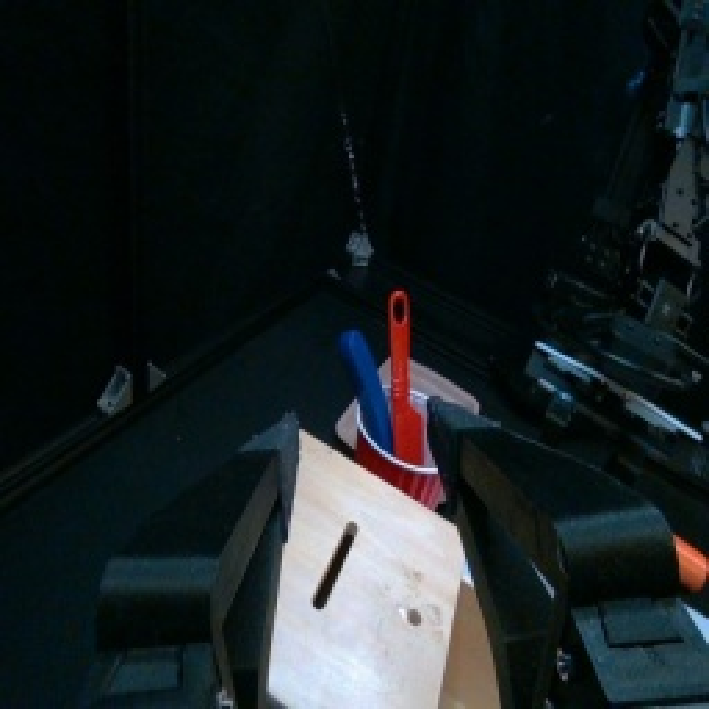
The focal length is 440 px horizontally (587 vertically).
What's the camera's distance to the surface at (225, 405)? Reply in plain English.
540 millimeters.

is there a wooden box here
yes

